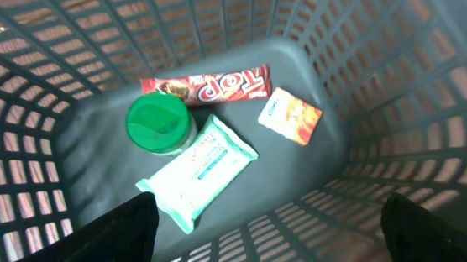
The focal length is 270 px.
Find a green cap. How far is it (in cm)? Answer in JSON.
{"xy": [159, 119], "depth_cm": 29.4}
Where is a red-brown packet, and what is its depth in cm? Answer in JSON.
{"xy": [205, 89], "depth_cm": 38.0}
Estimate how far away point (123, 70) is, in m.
0.34
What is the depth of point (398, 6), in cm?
22.3
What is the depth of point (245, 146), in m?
0.37
